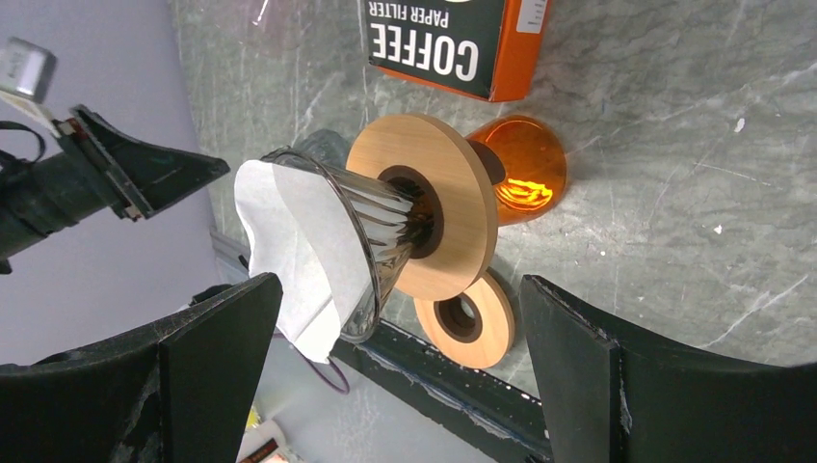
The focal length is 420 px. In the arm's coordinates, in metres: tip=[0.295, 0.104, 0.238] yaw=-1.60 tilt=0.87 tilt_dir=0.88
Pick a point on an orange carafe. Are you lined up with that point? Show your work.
Orange carafe: at (523, 142)
Where the gripper would land if lowered vertically: (622, 169)
Error right in the image ≈ -0.064 m
Error up in the image ≈ 0.017 m
Image right, in the arm's axes = (cos(yaw), sin(yaw)) = (cos(-1.60), sin(-1.60)) = (-0.029, -1.000)
Image up, in the arm's axes = (-sin(yaw), cos(yaw)) = (1.000, -0.029)
Move = error right * image right + error up * image up = -0.064 * (-0.029, -1.000) + 0.017 * (1.000, -0.029) = (0.019, 0.064) m
Goal = tip + move = (0.295, 0.104) + (0.019, 0.064) = (0.314, 0.168) m
Distance to move = sqrt(0.019^2 + 0.064^2) = 0.067 m
Lined up (within 0.02 m)? 0.067 >= 0.02, so no
